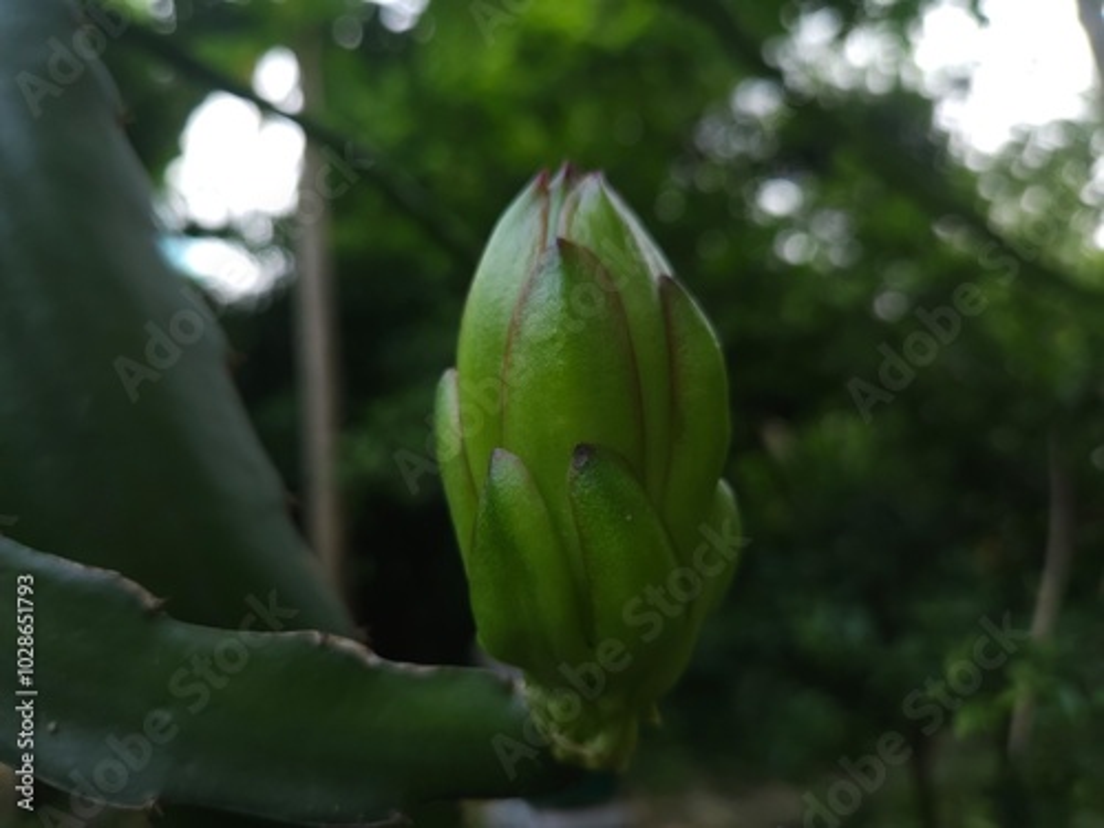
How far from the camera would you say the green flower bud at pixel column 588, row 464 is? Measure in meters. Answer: About 0.155 meters
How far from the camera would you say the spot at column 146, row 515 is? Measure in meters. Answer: About 0.182 meters
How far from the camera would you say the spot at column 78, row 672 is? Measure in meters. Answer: About 0.164 meters
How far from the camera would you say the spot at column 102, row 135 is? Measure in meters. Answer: About 0.208 meters
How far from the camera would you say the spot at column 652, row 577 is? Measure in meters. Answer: About 0.158 meters
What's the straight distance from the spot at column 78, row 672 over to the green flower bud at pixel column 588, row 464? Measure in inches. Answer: About 2.0 inches
